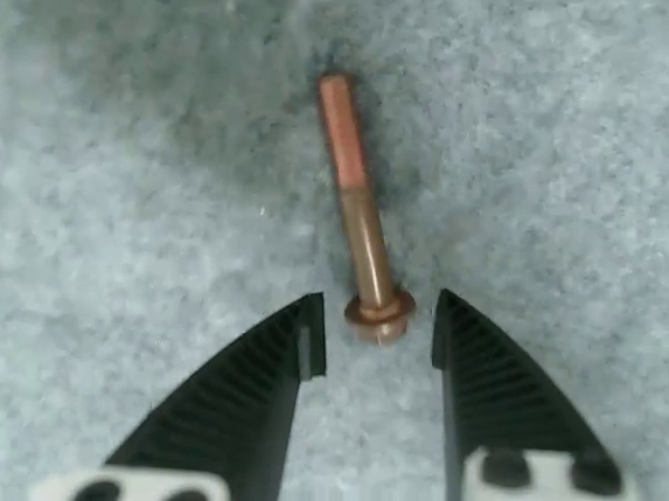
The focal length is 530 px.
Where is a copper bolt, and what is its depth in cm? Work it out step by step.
Location: (355, 203)
Edges: (350, 82), (384, 340)
Size in the image = √((384 − 350)² + (340 − 82)²) = 260 px
True size ≈ 7.1 cm
Depth = focal length × true size ÷ size in the image = 530 × 7.1 ÷ 260 = 14.5 cm
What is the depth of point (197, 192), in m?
0.14
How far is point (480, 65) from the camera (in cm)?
13.3
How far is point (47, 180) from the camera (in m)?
0.14
